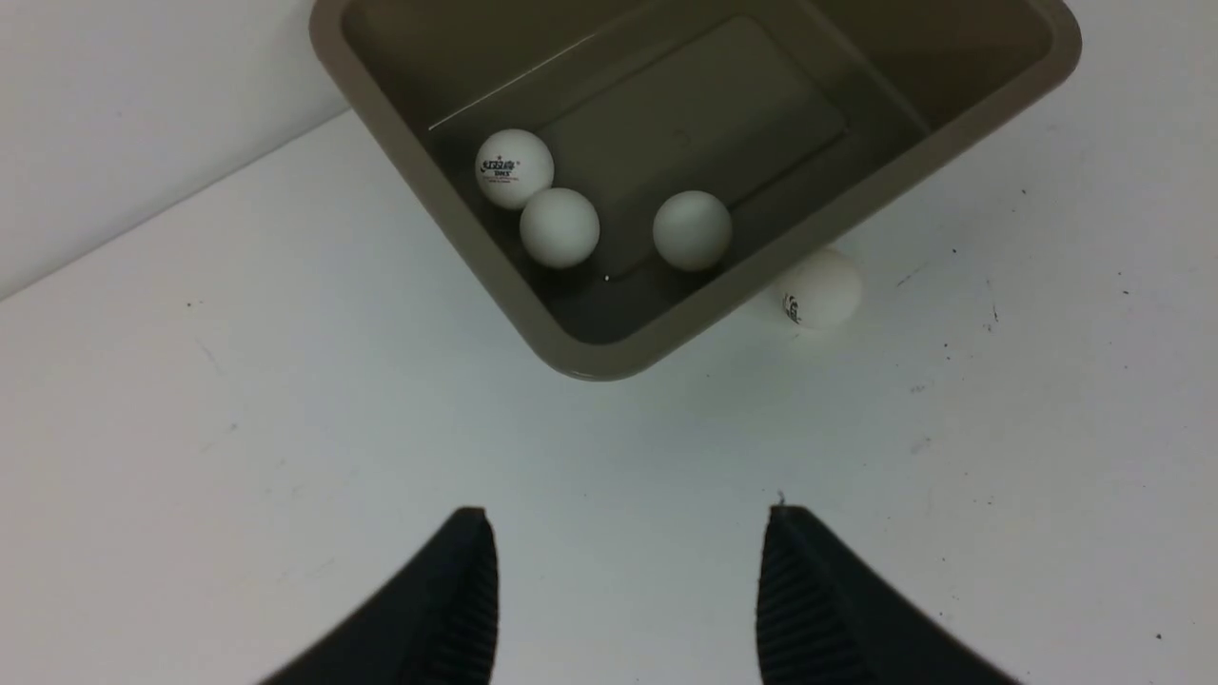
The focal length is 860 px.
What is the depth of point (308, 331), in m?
0.42
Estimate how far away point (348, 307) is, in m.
0.43
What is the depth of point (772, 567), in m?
0.11
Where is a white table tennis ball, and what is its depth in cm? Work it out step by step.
Location: (514, 167)
Opposite edges: (482, 189), (543, 144)
Apparent span = √((543 - 482)² + (189 - 144)²) = 76 px
True span ≈ 3.9 cm
Depth = focal length × true span / apparent span = 860 × 3.9 / 76 = 44.1 cm
